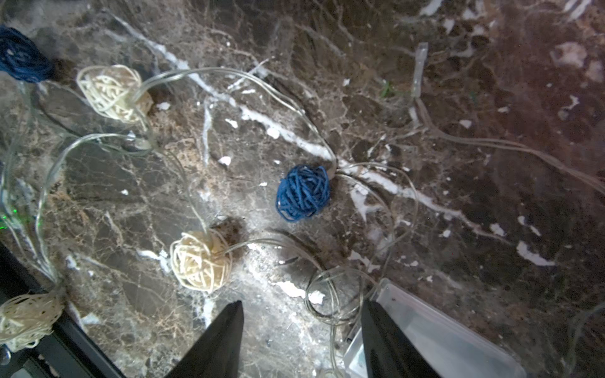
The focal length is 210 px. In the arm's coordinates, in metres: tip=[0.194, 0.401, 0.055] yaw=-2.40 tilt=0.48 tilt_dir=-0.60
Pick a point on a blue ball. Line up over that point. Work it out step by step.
Blue ball: pixel (302, 192)
Going straight down, the gripper lands at: (308, 279)
Offset right in the picture ≈ -0.001 m
Offset up in the picture ≈ 0.051 m
Picture right, in the arm's axes = (cos(yaw), sin(yaw)) = (cos(-2.40), sin(-2.40)) = (-0.737, -0.675)
Picture up, in the arm's axes = (-sin(yaw), cos(yaw)) = (0.675, -0.737)
Move = offset right * picture right + offset up * picture up = -0.001 * (-0.737, -0.675) + 0.051 * (0.675, -0.737) = (0.035, -0.037) m
Goal = tip + move = (0.194, 0.401) + (0.035, -0.037) = (0.229, 0.364) m
Distance to move = sqrt(0.035^2 + (-0.037)^2) = 0.051 m
Lined up already (within 0.02 m)? 0.051 >= 0.02, so no
